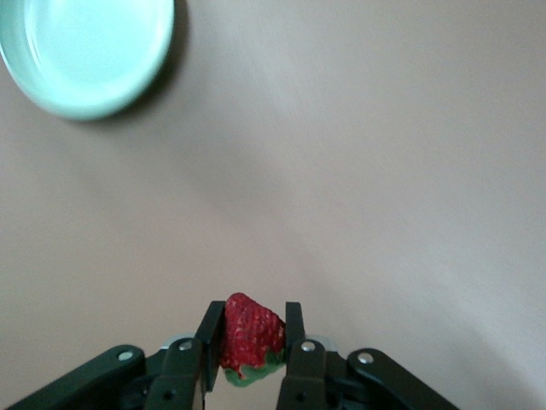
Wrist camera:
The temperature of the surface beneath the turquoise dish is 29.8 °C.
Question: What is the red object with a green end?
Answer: A strawberry

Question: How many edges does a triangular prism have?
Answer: A triangular prism has nine edges.

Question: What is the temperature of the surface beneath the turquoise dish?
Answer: 29.8 °C

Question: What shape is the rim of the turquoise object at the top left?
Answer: Round

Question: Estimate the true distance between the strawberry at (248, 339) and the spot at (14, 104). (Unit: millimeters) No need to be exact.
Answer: 405mm

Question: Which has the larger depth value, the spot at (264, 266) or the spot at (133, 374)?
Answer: The spot at (264, 266)

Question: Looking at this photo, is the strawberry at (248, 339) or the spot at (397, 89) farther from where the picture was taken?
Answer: The spot at (397, 89)

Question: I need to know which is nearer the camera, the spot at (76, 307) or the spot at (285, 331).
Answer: The spot at (285, 331)

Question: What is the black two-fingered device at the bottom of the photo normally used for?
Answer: It is used for gripping and holding objects.

